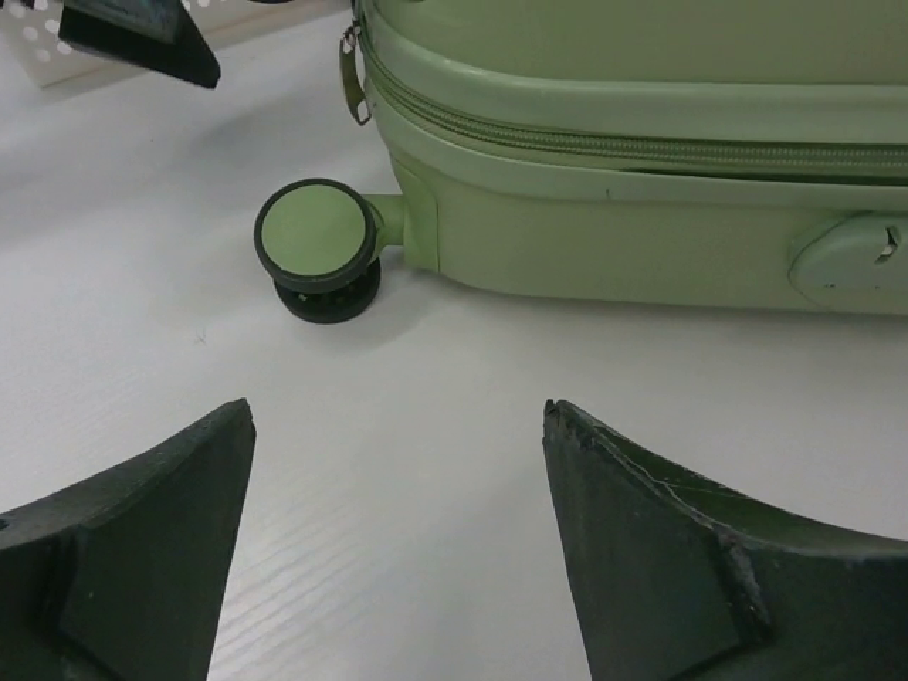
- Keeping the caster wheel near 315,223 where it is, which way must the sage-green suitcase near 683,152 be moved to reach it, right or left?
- Left
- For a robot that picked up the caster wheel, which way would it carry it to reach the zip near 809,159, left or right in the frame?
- Right
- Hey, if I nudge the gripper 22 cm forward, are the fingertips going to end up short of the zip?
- Nope
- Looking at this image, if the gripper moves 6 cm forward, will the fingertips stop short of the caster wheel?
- Yep
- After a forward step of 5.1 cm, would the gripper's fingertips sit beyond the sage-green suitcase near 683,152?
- Nope
